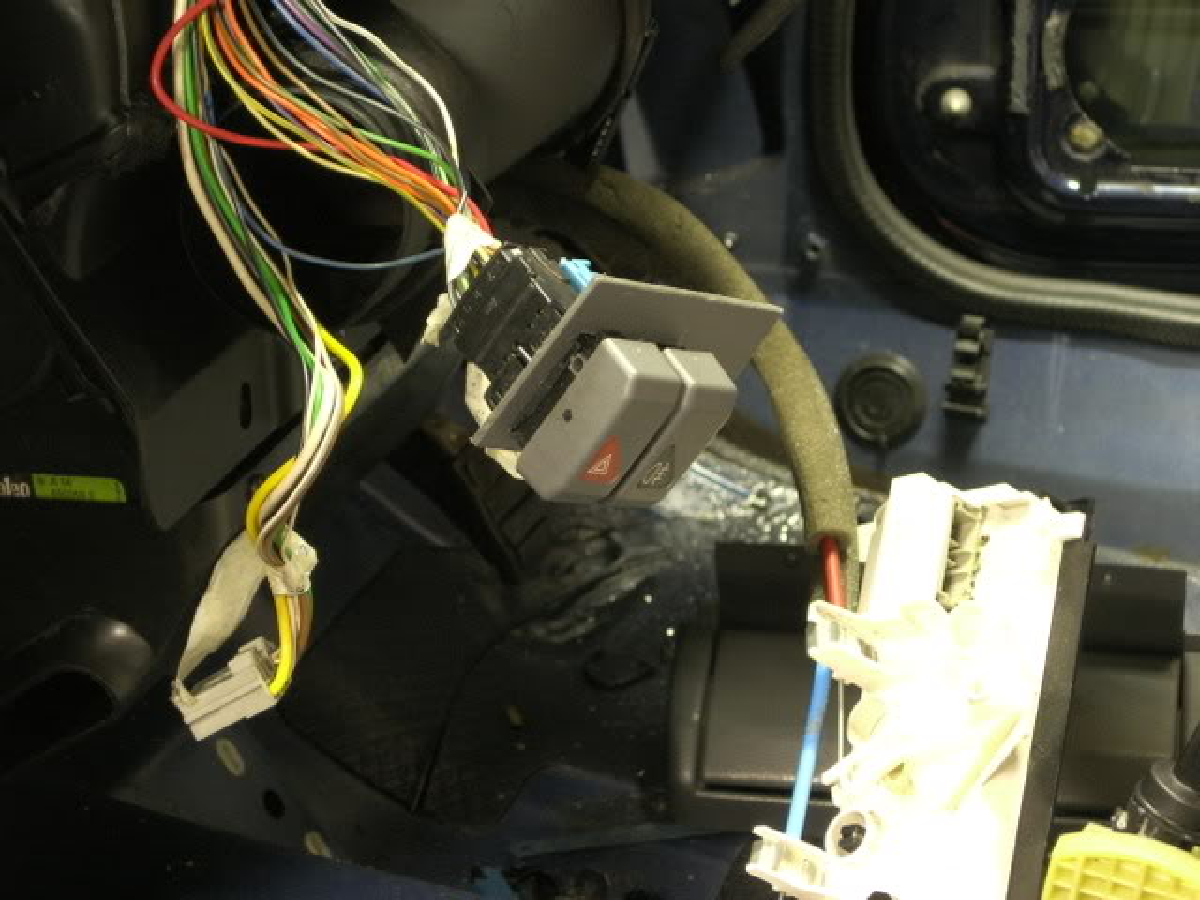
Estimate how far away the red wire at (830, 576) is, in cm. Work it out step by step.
Edges: (829, 538), (835, 605)
Actual span ≈ 1.7 cm
Apparent span = √((835 − 829)² + (605 − 538)²) = 67 px
Focal length ≈ 3910 px
Distance = focal length × actual span / apparent span = 3910 × 1.7 / 67 = 99.2 cm
